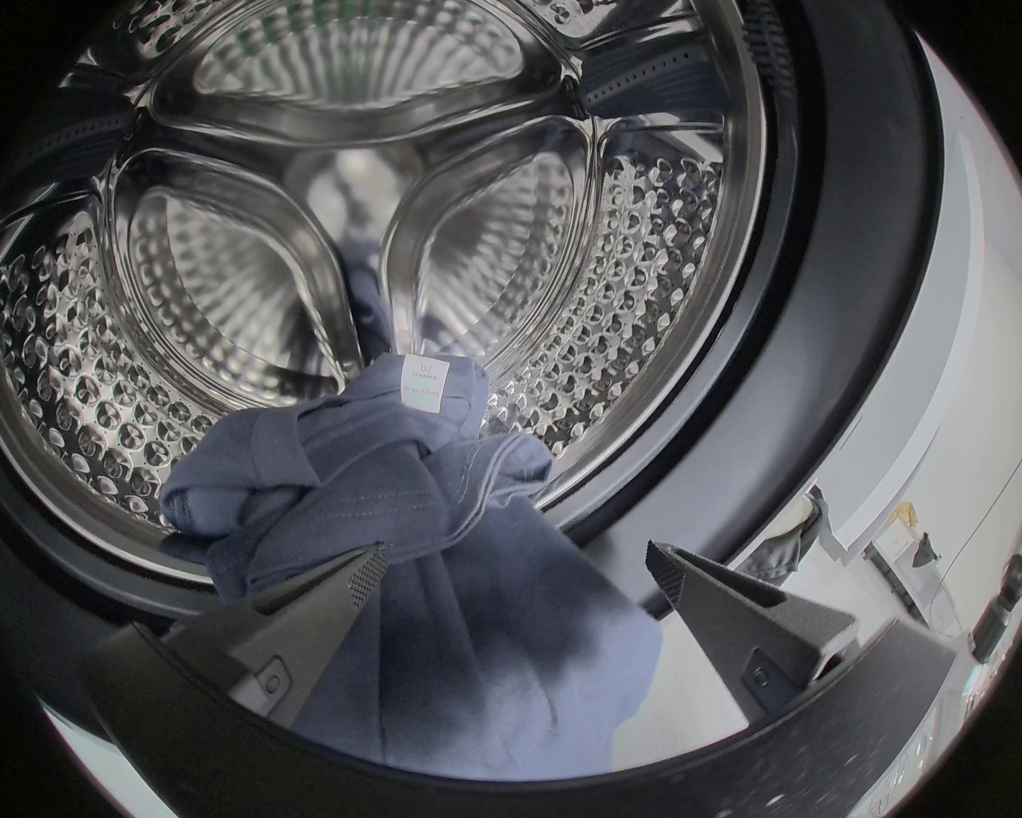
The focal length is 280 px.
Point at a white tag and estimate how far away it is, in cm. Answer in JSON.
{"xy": [423, 376], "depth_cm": 17.0}
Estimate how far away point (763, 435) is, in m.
0.084
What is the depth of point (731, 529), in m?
0.084
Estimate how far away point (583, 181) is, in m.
0.255
